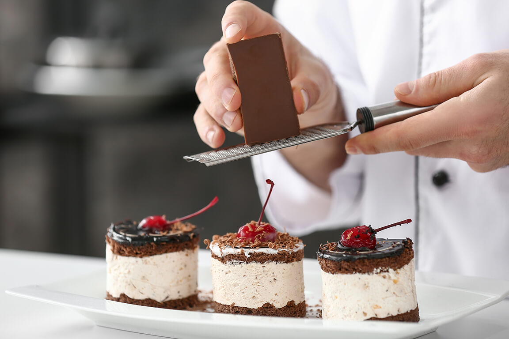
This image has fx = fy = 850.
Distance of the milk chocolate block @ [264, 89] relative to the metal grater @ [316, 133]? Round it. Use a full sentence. The actual distance between the metal grater @ [316, 133] and the milk chocolate block @ [264, 89] is close to 5 centimeters.
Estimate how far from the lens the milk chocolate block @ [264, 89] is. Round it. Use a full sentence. The picture puts the milk chocolate block @ [264, 89] at a depth of 56 centimeters.
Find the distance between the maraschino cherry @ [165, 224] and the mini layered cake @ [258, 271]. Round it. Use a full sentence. The direct distance between the maraschino cherry @ [165, 224] and the mini layered cake @ [258, 271] works out to 9 centimeters.
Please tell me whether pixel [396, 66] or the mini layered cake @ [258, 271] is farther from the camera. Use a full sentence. Out of pixel [396, 66] and the mini layered cake @ [258, 271], the one further from the camera is pixel [396, 66].
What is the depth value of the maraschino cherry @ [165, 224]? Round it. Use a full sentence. The maraschino cherry @ [165, 224] appears at a camera distance of 62 centimeters.
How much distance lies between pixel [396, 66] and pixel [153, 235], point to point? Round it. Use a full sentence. As the crow flies, pixel [396, 66] to pixel [153, 235] is 25 centimeters.
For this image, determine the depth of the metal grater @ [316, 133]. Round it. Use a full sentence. Relative to the camera, the metal grater @ [316, 133] sits at a depth of 56 centimeters.
